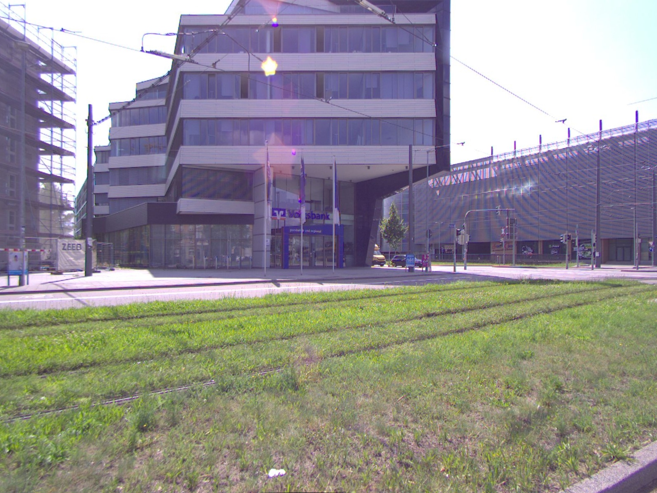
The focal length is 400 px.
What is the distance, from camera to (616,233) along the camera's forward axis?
74324 mm

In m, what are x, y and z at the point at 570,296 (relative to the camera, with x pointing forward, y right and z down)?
(12.50, 7.19, 1.45)

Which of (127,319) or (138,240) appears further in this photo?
(138,240)

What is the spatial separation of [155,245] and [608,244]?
260ft

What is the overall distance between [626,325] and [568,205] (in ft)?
275

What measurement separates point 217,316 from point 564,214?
8781cm

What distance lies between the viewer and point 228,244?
117 ft

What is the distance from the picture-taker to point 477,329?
718cm

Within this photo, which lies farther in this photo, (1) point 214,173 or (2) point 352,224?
(2) point 352,224

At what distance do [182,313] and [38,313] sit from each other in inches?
114

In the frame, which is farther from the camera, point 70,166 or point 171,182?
point 171,182

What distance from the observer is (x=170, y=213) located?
34.8 metres

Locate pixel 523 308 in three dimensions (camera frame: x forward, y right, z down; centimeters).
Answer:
(1002, 468, 144)

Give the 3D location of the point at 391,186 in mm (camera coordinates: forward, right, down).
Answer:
(36940, 5663, -5212)

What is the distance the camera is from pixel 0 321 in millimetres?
7580

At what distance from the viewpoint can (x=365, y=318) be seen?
327 inches

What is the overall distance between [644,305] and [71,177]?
3408 cm

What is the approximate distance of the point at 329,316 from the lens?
8339 millimetres

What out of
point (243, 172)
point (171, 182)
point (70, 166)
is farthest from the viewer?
point (171, 182)

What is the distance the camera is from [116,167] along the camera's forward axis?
1988 inches

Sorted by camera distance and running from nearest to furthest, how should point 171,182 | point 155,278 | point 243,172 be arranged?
1. point 155,278
2. point 243,172
3. point 171,182

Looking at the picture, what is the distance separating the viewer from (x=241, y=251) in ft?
117

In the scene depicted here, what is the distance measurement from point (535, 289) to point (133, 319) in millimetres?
13034
